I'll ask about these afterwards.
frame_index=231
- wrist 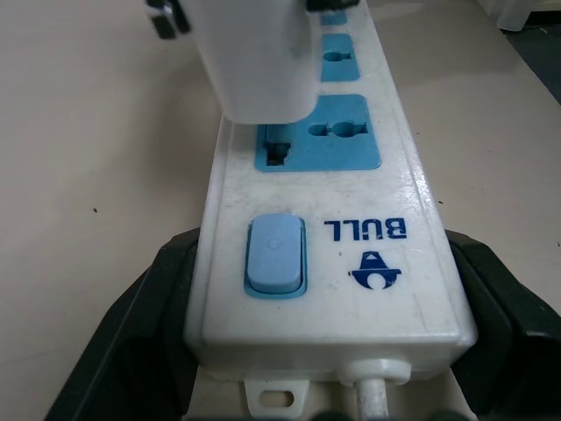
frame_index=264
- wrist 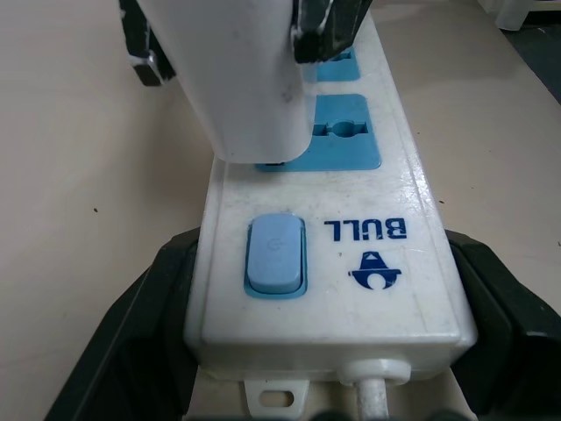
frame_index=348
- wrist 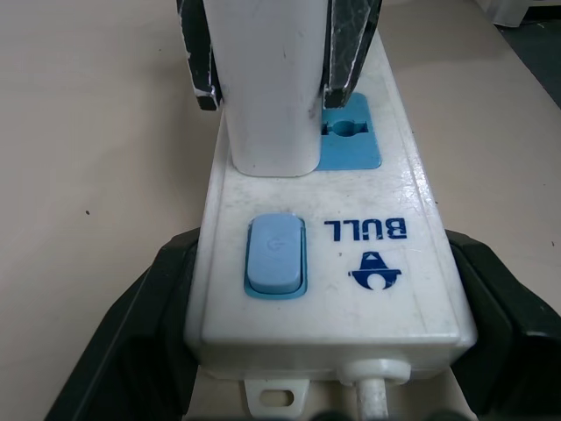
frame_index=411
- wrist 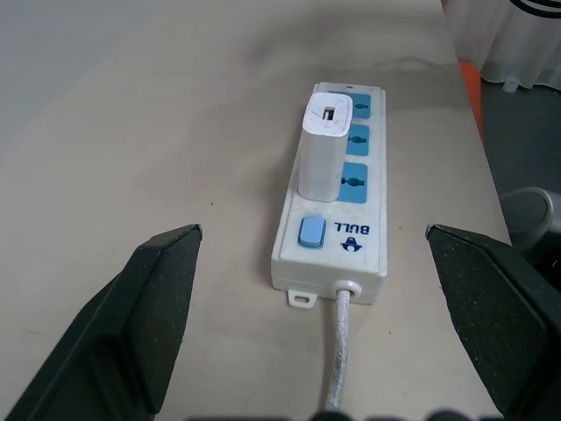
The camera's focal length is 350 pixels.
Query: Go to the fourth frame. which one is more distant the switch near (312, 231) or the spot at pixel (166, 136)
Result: Given the switch near (312, 231) and the spot at pixel (166, 136), the farther one from the lens is the spot at pixel (166, 136).
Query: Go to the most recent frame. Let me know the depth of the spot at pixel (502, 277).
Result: The estimated depth of the spot at pixel (502, 277) from the camera is 68 millimetres.
